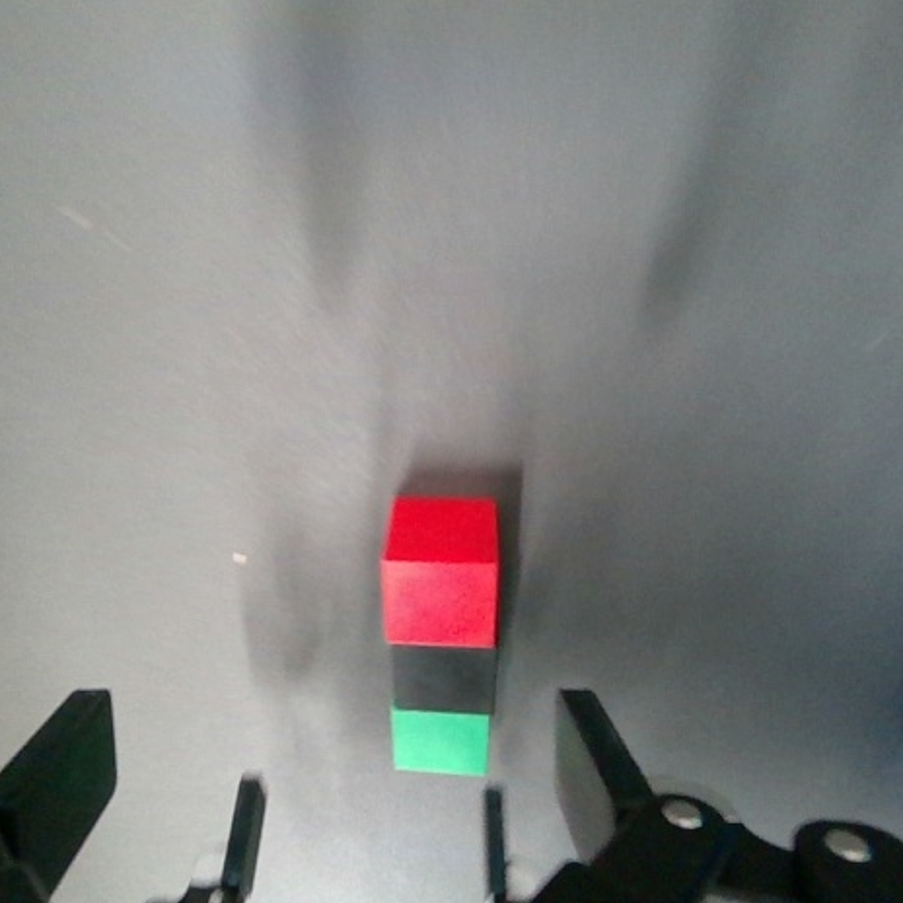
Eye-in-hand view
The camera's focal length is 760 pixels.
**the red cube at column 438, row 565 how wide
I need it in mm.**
It's about 32 mm across.

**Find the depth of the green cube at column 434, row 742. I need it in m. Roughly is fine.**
Its depth is about 0.28 m.

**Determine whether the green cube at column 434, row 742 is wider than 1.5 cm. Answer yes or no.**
Yes

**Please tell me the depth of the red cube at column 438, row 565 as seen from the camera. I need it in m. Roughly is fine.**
Maybe 0.21 m.

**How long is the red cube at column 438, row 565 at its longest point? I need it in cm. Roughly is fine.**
Estimated 5 cm.

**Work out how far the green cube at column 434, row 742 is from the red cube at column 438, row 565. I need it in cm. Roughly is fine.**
Straight line: 11 cm.

